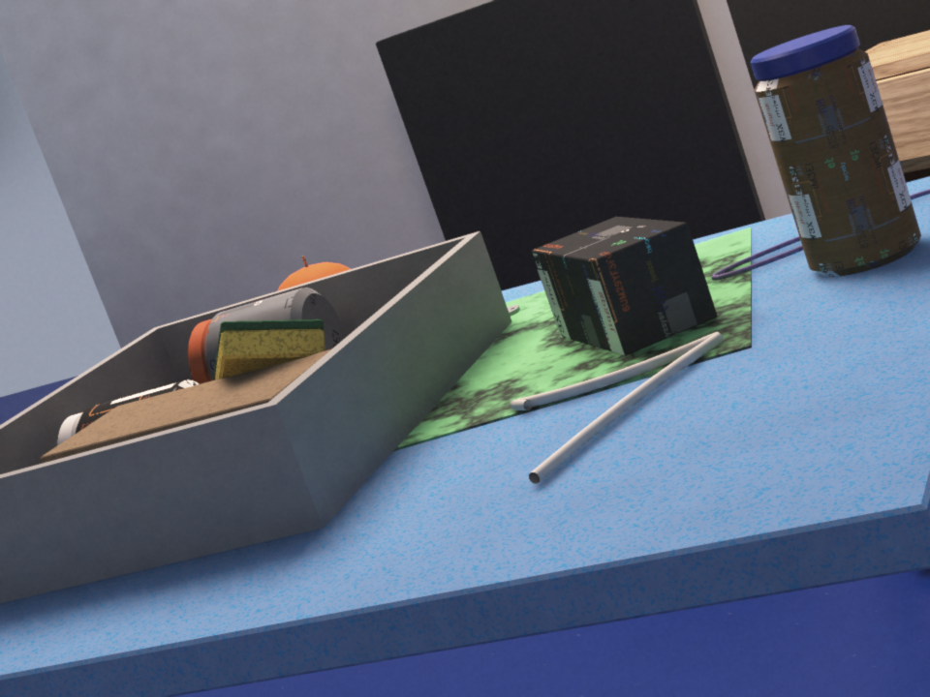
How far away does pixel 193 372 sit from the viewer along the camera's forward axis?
124.7 cm

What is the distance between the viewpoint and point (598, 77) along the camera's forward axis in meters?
4.322

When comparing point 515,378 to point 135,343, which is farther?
point 135,343

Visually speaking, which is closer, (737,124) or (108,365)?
(108,365)

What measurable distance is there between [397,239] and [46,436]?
4.035 metres

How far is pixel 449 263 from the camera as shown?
119.9cm

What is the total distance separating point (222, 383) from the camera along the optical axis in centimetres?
108.3

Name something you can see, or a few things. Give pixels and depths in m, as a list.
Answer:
- jar (835, 152): 1.046 m

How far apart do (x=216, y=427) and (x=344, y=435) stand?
0.085m

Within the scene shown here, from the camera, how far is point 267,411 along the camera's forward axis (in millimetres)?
914

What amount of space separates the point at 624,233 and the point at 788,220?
0.836 feet

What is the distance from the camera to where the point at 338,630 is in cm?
79.0

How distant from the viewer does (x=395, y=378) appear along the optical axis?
1.065m

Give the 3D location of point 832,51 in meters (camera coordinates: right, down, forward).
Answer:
(0.229, -0.185, 1.037)

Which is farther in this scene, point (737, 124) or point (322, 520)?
point (737, 124)

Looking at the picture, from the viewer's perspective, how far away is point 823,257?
107.6 centimetres

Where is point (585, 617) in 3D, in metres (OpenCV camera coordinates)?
(0.054, 0.119, 0.741)

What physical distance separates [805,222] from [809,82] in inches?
3.64
